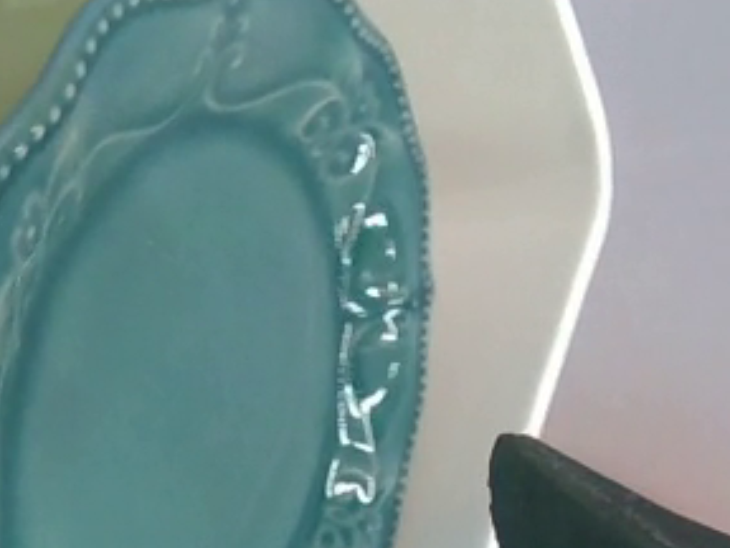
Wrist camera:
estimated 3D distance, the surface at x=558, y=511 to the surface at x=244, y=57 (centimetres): 12.7
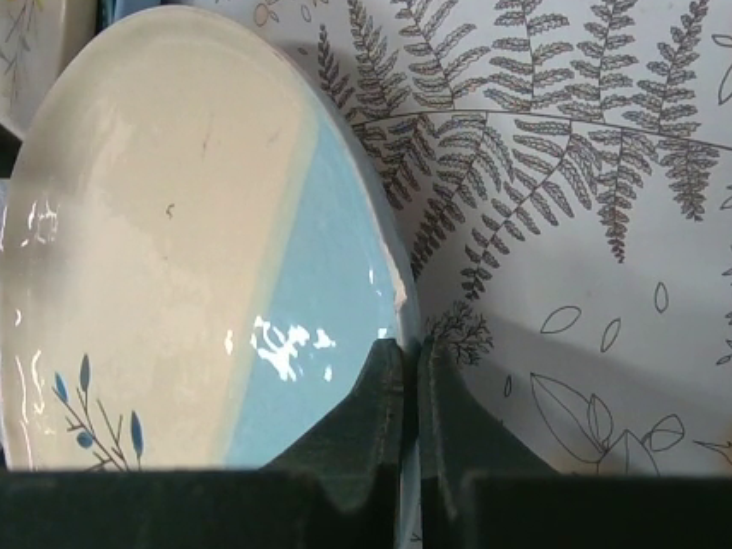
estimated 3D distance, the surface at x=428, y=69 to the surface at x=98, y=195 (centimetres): 12.5
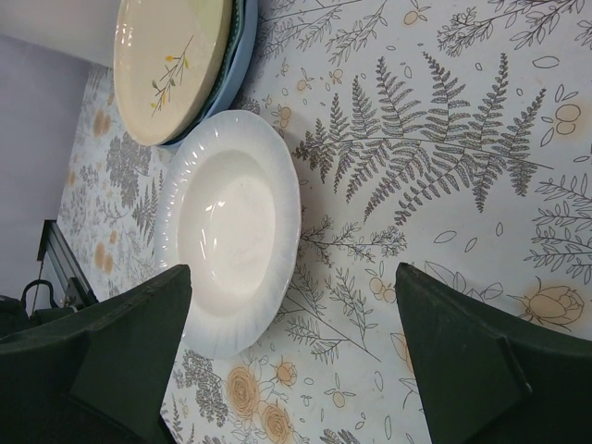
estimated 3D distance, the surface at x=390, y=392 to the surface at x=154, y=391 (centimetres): 14.0
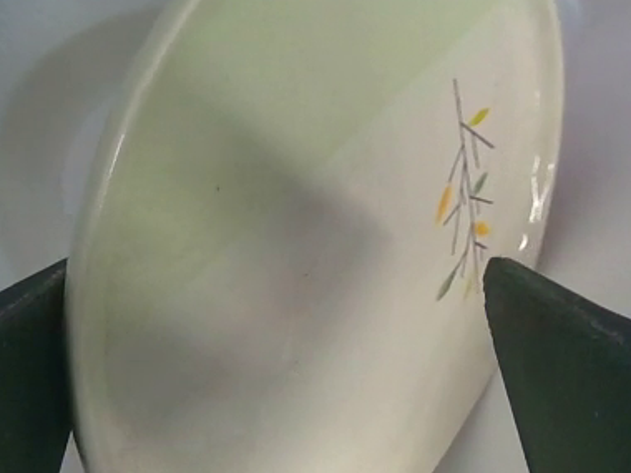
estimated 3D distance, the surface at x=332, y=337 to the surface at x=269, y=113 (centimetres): 6.9
